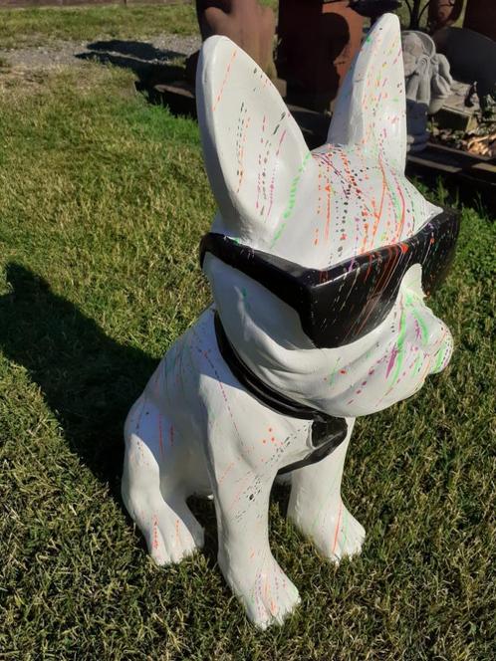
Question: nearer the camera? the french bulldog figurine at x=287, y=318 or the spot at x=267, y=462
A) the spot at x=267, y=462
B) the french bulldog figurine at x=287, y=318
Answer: B) the french bulldog figurine at x=287, y=318

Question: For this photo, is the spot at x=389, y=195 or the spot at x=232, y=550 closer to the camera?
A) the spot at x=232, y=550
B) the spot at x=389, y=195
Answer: B) the spot at x=389, y=195

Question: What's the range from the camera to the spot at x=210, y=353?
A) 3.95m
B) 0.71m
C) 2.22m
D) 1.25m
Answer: D) 1.25m

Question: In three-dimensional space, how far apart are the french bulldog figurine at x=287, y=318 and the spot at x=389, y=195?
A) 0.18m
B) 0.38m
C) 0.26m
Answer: A) 0.18m

